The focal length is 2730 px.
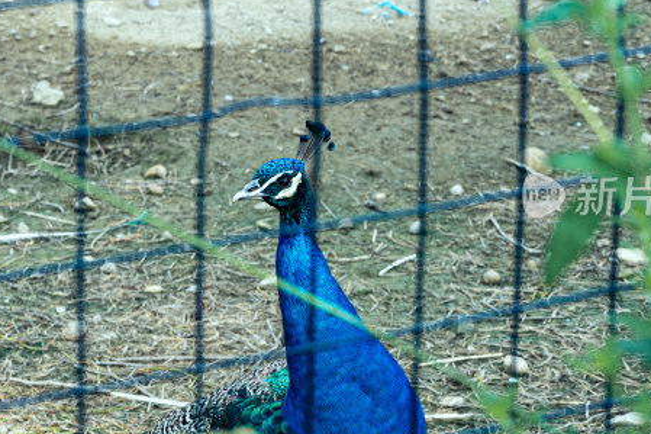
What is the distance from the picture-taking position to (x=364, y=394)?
18.2 feet

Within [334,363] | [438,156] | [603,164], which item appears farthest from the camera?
[438,156]

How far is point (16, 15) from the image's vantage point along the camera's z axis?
1126 cm

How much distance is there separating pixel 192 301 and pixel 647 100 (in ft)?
7.56

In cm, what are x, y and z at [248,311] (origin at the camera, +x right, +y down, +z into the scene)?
(-23, 29, 827)

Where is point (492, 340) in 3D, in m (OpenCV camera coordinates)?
(0.48, 0.36, 7.93)

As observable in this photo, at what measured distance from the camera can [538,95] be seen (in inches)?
405

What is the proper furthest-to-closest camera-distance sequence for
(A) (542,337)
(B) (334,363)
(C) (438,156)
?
(C) (438,156), (A) (542,337), (B) (334,363)

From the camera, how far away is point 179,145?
32.3 ft

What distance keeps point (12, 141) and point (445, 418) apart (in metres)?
2.91

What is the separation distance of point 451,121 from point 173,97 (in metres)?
1.04

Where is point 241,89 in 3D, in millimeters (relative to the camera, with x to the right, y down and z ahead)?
(-313, -476, 10180)

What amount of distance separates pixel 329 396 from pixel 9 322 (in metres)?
2.82

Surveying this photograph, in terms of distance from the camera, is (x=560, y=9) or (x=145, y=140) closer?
(x=560, y=9)

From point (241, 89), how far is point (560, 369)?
293 centimetres

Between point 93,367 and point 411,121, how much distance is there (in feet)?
8.42

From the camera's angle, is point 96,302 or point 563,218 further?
point 96,302

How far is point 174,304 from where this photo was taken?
8.40 metres

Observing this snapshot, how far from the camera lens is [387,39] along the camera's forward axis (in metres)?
10.8

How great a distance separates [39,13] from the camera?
11.3 metres

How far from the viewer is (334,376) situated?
5.54 meters

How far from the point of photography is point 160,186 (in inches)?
369

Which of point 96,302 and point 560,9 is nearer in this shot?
point 560,9
